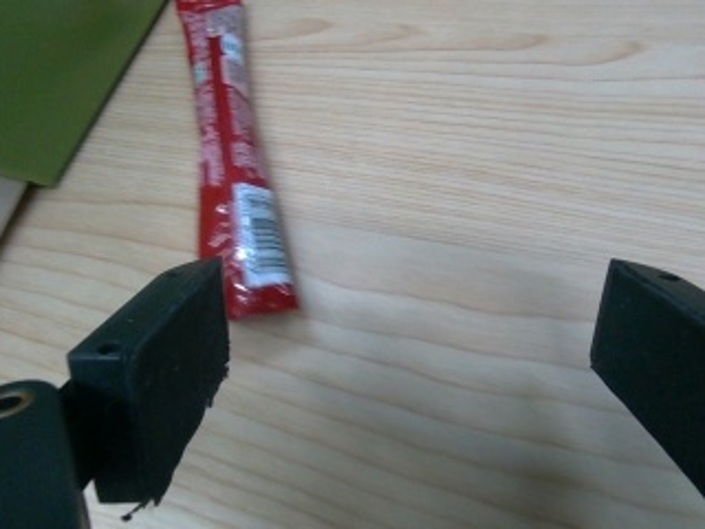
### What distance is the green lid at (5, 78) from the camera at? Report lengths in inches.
5.7

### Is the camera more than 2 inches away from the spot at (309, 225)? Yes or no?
Yes

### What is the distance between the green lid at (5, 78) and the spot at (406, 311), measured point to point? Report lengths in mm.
139

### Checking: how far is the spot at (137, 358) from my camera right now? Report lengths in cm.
6.3

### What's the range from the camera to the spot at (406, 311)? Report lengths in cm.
13.2

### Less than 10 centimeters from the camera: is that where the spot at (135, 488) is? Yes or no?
Yes

